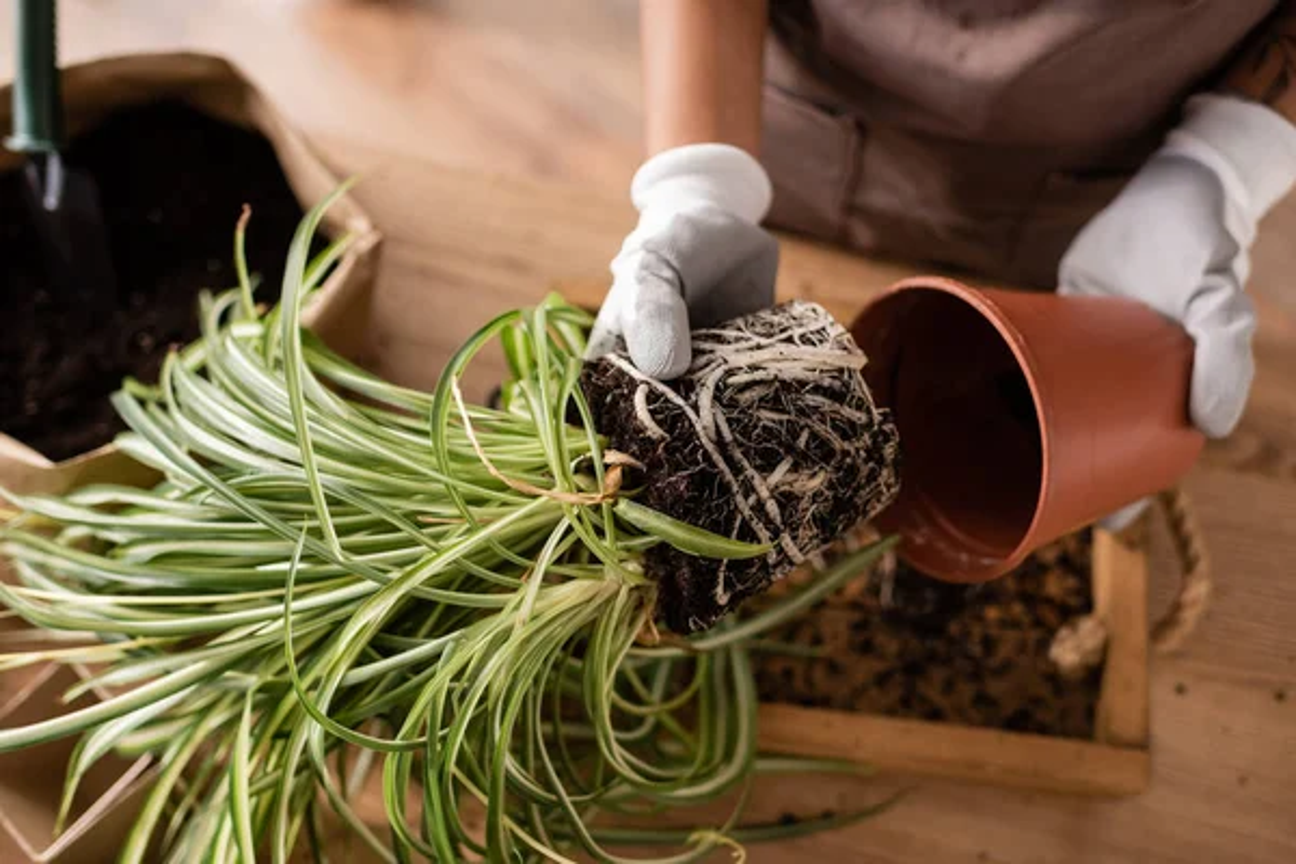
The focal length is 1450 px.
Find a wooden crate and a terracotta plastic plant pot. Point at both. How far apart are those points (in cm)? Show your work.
Wooden crate: pixel (999, 746), depth ≈ 76.7 cm
Terracotta plastic plant pot: pixel (1020, 417), depth ≈ 74.4 cm
Offset across the image ≈ 17.4 cm
Depth offset = 76.7 - 74.4 = 2.3 cm
Distance = sqrt(offset across the image^2 + depth offset^2) = sqrt(17.4^2 + 2.3^2) = 17.6 cm
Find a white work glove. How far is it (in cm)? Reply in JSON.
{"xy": [687, 255], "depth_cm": 66.6}
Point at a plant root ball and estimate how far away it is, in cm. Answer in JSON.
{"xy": [750, 452], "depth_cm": 59.6}
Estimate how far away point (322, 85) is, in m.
1.019
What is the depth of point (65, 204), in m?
0.831
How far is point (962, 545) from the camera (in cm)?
70.2
